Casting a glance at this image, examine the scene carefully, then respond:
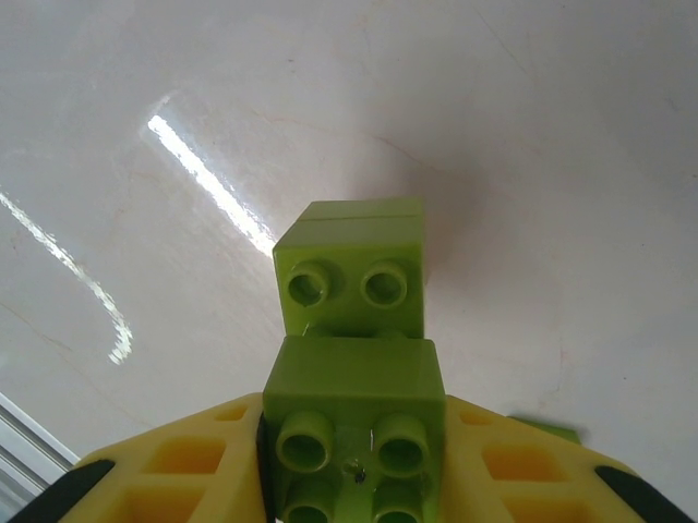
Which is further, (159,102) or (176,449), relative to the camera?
(159,102)

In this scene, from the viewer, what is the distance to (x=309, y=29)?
0.466ft

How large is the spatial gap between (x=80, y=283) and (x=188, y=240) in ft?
0.208

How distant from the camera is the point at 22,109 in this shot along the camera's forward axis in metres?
0.169

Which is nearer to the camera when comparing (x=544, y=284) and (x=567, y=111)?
(x=567, y=111)

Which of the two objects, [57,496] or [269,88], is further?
[269,88]

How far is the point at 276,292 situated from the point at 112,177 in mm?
82

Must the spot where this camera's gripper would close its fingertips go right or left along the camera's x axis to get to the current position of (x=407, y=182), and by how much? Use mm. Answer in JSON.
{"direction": "right", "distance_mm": 21}

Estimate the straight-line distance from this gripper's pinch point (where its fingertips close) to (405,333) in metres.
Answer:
0.021

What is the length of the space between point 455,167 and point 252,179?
7.6 cm

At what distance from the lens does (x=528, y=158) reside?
0.147 metres

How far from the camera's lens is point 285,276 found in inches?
3.62

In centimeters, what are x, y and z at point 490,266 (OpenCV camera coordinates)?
(5.5, 0.2, 16.4)

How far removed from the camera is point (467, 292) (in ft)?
0.557

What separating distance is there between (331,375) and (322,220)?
0.041 m

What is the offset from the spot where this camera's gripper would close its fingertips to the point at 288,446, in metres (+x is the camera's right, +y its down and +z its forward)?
(-0.012, -0.001, -0.018)

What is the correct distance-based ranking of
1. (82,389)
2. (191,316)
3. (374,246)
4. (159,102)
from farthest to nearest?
(82,389) → (191,316) → (159,102) → (374,246)

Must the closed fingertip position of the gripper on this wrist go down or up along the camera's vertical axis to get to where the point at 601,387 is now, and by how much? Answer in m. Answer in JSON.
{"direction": "down", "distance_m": 0.019}

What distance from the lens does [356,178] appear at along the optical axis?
15.9 cm

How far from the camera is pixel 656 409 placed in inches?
6.98

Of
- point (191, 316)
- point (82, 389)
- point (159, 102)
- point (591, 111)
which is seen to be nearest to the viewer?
point (591, 111)

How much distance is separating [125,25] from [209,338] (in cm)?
13.0

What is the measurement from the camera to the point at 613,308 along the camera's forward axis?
16.3 cm

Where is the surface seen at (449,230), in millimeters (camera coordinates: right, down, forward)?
(39, -12, 161)

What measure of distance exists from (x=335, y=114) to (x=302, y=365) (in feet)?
0.325

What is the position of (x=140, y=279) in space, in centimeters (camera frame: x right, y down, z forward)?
(-9.3, 0.8, 19.2)

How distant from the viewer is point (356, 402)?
0.248ft
